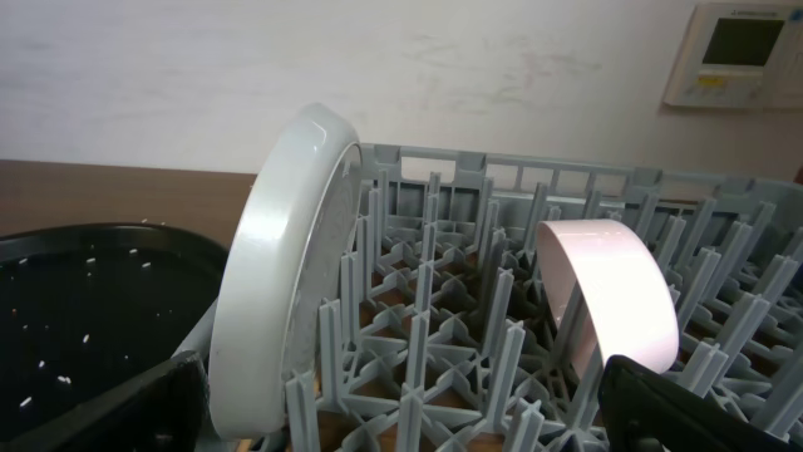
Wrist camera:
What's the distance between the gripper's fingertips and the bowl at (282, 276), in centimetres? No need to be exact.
approximately 7 centimetres
